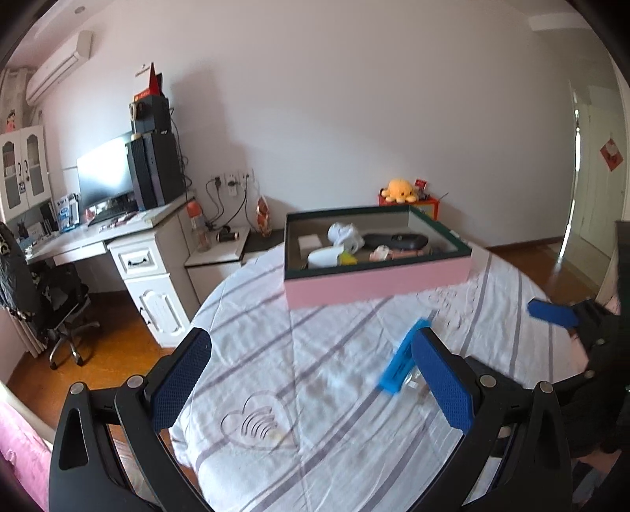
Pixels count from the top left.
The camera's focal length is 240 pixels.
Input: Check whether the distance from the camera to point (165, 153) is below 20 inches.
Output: no
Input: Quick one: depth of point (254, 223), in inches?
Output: 56.2 inches
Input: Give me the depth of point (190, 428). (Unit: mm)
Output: 166 millimetres
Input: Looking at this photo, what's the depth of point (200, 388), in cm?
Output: 20.6 centimetres
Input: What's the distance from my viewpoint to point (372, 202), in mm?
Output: 1437 millimetres
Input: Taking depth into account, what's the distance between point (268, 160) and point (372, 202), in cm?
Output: 67.3 centimetres
